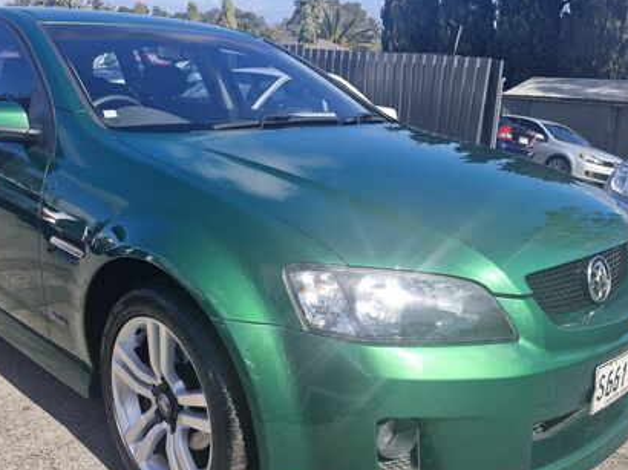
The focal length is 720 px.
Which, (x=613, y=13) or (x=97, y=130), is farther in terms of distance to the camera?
(x=613, y=13)

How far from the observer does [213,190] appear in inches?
81.1

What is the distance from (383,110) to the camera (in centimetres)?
362

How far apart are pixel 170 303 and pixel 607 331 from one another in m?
1.24

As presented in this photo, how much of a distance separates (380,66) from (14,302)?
35.9ft

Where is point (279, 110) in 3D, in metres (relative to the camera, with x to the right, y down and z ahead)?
(-0.15, -0.53, 3.10)

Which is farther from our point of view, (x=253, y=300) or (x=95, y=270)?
(x=95, y=270)

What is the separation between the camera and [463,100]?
11428mm

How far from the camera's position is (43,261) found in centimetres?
247

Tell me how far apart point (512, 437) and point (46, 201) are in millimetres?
1668

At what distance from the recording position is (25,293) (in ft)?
8.68

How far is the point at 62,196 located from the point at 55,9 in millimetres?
1330

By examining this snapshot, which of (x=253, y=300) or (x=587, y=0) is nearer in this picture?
(x=253, y=300)

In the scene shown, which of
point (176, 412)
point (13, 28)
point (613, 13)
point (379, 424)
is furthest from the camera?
point (613, 13)

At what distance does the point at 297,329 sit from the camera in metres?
1.76

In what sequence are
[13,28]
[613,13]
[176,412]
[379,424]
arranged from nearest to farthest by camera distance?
[379,424]
[176,412]
[13,28]
[613,13]

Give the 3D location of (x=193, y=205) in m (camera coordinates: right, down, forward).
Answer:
(-0.34, -0.08, 2.03)

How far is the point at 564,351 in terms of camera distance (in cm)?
193

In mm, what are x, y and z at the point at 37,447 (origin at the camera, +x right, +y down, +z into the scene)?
(-1023, 787, 2582)

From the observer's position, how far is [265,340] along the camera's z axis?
1.78 m

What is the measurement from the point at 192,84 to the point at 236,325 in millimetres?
1489

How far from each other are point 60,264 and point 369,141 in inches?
49.2

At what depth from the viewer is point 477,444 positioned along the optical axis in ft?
5.90
